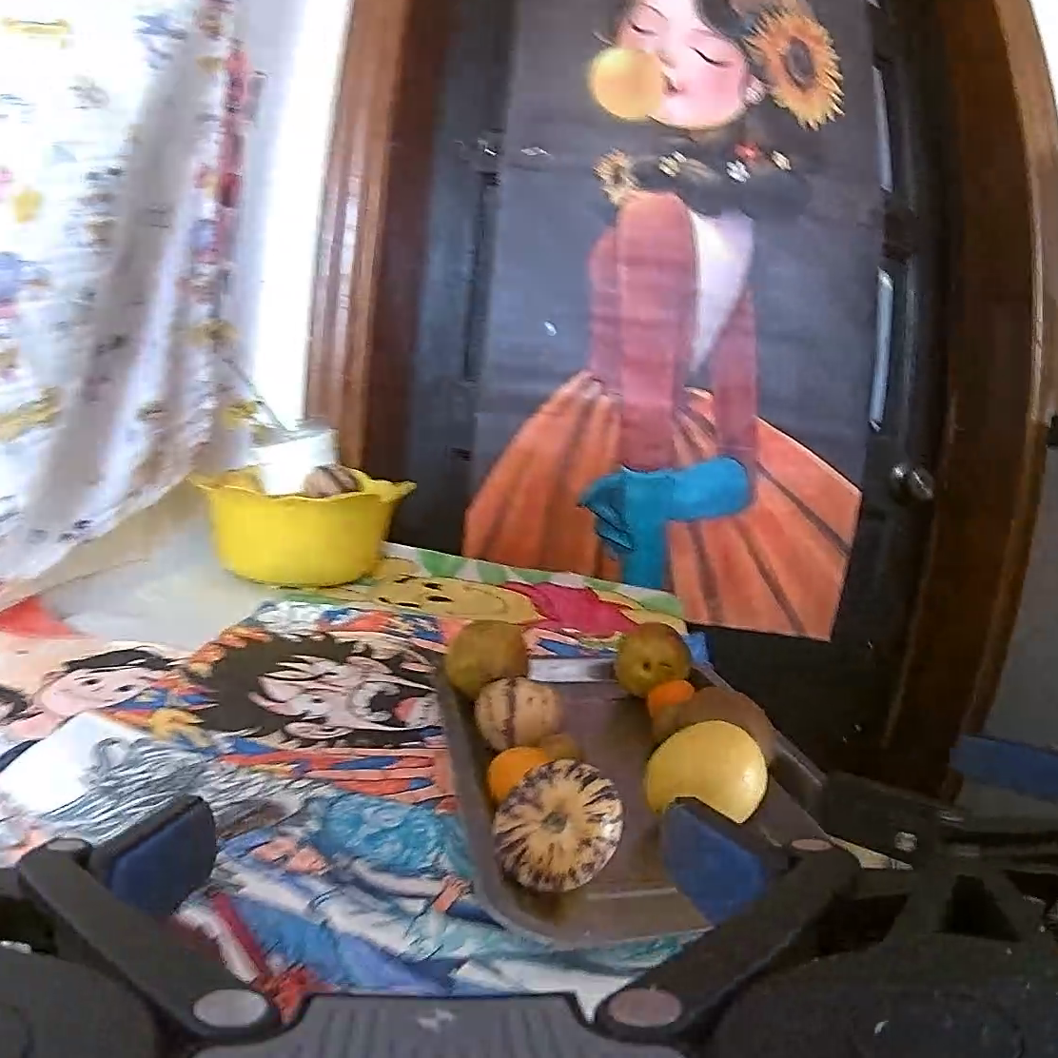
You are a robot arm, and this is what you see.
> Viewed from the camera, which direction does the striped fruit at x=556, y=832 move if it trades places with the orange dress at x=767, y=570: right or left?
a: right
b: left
a
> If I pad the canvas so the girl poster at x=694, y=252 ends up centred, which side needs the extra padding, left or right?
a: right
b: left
a
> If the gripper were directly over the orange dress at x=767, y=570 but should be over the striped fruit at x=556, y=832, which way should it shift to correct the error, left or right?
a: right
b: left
b
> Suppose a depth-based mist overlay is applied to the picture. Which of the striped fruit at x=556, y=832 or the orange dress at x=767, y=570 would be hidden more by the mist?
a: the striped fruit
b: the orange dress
b
